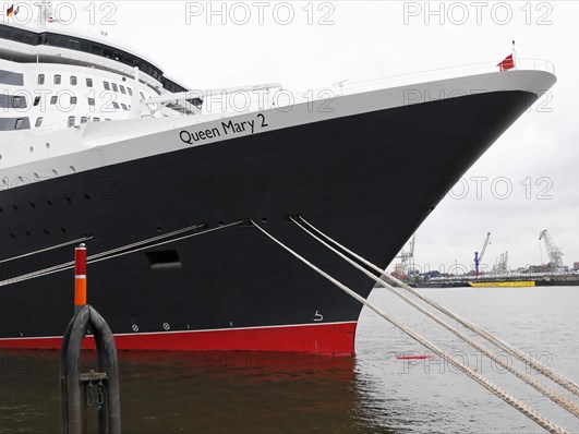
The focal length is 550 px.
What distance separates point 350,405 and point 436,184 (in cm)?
480

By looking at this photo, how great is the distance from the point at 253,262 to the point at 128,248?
9.40 feet

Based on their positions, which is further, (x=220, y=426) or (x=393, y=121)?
(x=393, y=121)

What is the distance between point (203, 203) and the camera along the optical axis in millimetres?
11548

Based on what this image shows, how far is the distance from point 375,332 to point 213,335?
1373cm

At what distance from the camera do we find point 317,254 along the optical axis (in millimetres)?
11755

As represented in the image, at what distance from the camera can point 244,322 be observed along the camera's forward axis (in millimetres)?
12302

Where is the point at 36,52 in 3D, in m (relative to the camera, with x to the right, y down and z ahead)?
(-7.86, -5.10, 16.99)

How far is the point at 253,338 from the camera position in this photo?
12.3m

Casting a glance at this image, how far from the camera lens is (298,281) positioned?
11859 millimetres

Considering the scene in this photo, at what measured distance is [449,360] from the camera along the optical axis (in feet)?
20.7

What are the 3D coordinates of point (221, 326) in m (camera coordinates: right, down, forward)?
(-1.54, 2.50, 12.45)

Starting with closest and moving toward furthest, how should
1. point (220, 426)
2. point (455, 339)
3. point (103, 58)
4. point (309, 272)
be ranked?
point (220, 426) < point (309, 272) < point (103, 58) < point (455, 339)

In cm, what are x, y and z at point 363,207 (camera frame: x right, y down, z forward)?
(155, -19, 1137)

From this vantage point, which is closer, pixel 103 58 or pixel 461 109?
pixel 461 109

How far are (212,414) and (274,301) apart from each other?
3.59 m

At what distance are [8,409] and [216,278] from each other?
460cm

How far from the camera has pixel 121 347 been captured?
13106 mm

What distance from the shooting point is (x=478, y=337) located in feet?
71.2

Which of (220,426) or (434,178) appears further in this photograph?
(434,178)

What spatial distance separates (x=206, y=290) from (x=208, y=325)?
904mm

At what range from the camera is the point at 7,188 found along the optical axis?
12.9 m

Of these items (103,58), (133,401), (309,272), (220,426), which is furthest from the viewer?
(103,58)
